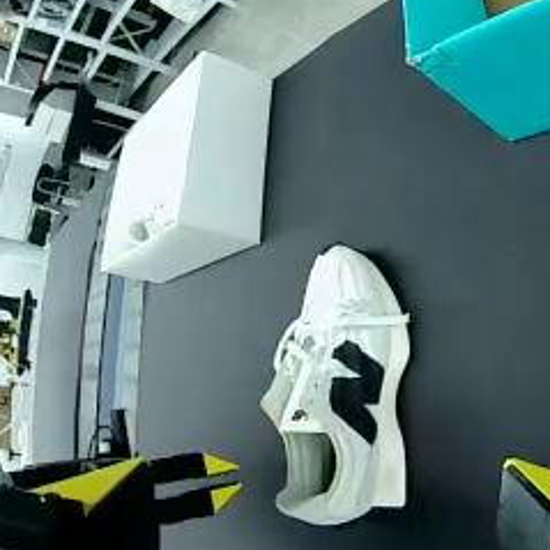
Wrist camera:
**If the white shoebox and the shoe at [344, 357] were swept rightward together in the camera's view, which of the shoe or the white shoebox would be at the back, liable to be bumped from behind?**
the white shoebox

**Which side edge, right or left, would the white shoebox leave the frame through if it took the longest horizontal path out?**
right

